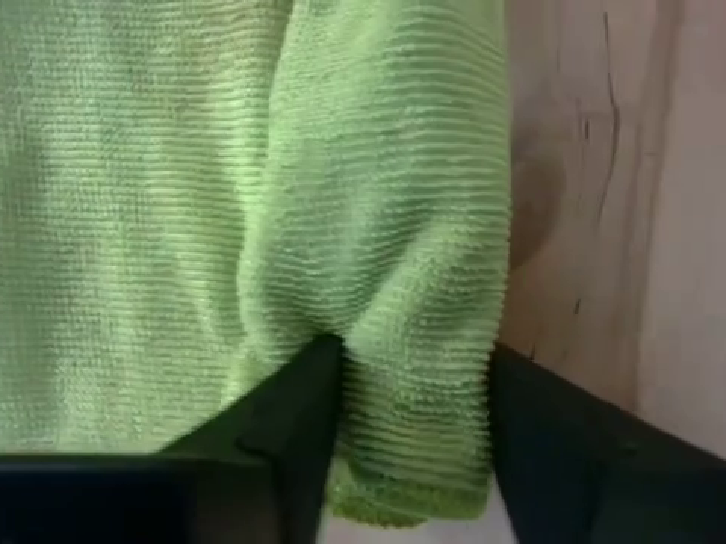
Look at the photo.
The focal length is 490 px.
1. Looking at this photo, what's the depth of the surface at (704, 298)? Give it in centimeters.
Approx. 10.3 cm.
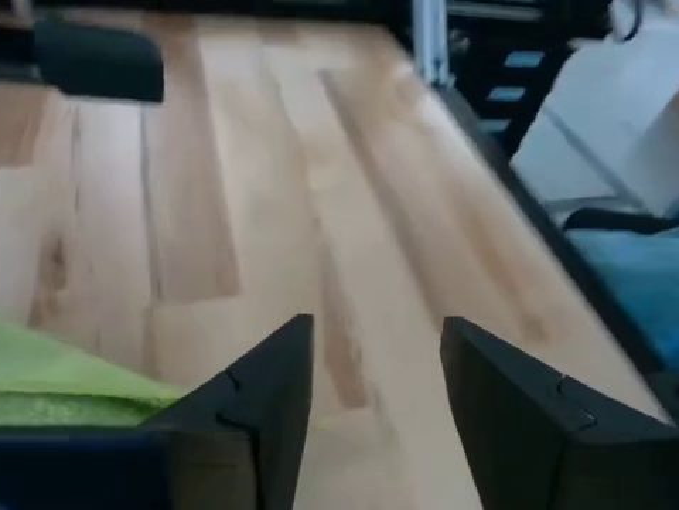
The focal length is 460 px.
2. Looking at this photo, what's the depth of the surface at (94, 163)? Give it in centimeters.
Approx. 24.2 cm.
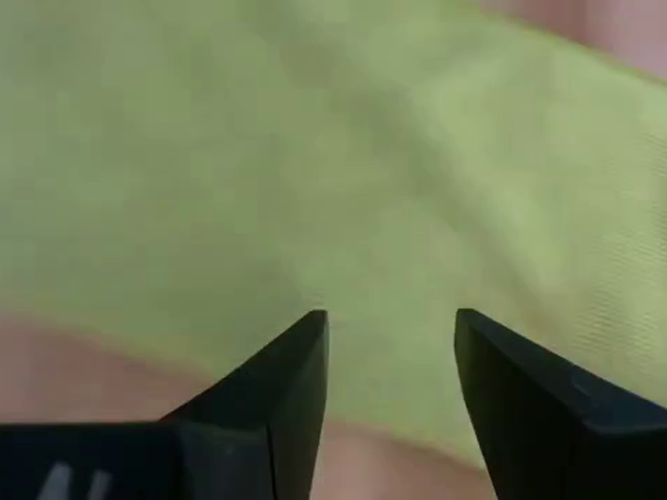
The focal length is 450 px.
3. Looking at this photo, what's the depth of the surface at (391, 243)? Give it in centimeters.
Approx. 15.3 cm.
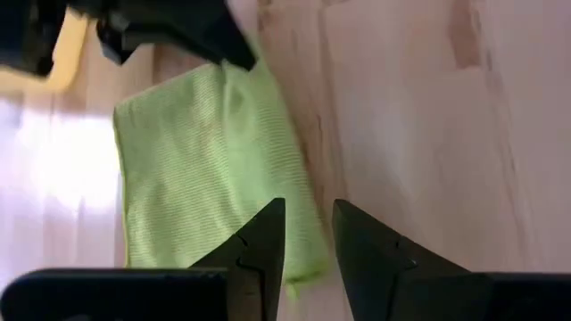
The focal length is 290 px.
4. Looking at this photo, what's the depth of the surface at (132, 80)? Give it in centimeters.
Approx. 23.2 cm.
